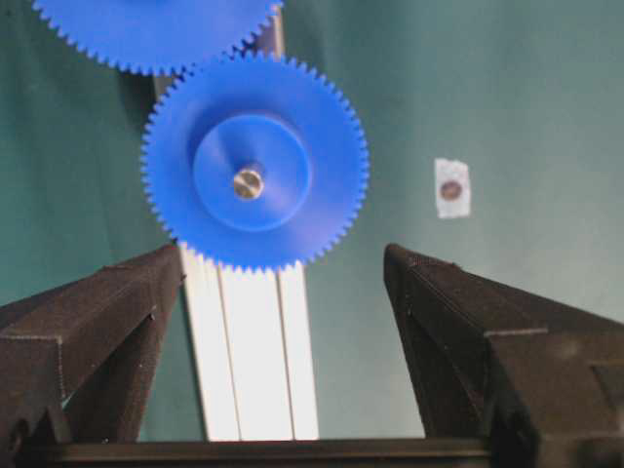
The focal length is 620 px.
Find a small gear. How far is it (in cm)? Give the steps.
Location: (256, 153)
Edges: (142, 161), (368, 161)
Span in pixels = 368 − 142 = 226 px
Physical span ≈ 9.9 cm
Depth = focal length × physical span ÷ span in pixels = 620 × 9.9 ÷ 226 = 27.2 cm
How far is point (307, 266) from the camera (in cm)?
34.3
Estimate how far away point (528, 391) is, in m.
0.087
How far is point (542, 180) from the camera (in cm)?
32.6
